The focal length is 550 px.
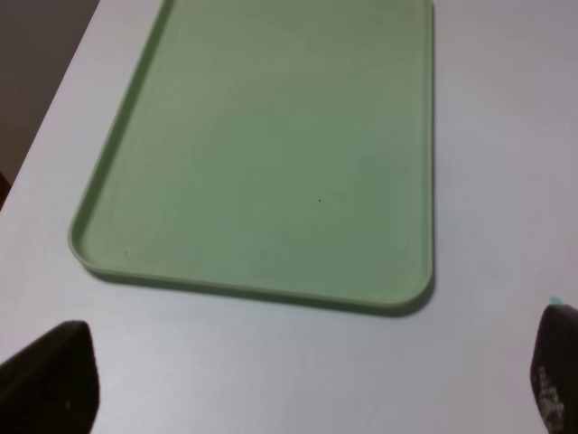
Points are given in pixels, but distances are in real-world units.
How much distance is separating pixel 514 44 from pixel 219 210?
13.39 inches

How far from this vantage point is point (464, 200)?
17.28 inches

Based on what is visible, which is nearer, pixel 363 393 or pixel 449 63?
pixel 363 393

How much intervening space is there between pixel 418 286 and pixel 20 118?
0.912 metres

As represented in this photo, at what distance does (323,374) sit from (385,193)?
0.155 metres

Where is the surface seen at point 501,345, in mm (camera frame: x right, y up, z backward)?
(143, -88, -371)

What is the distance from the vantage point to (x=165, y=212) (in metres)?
0.434

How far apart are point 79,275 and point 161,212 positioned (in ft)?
0.247

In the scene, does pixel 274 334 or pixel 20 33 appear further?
pixel 20 33

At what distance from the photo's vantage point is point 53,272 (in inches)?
16.02

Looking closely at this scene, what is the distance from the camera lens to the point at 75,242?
41.4 centimetres

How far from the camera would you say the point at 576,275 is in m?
0.401

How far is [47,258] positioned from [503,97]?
0.411 m

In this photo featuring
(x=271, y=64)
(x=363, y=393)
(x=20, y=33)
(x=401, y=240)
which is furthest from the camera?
(x=20, y=33)

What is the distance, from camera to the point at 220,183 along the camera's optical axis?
0.449 metres

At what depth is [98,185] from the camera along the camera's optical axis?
17.61 inches

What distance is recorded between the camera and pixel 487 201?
43.8 cm

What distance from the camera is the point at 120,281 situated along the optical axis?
15.81 inches

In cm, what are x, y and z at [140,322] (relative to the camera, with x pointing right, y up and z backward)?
(-10.2, -7.4, -38.3)

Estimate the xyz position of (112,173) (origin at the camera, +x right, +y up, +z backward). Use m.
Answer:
(-0.145, 0.035, -0.457)

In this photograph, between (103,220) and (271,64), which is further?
(271,64)

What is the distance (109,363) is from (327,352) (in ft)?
0.475

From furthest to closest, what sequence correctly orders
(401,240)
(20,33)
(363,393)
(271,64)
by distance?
(20,33)
(271,64)
(401,240)
(363,393)
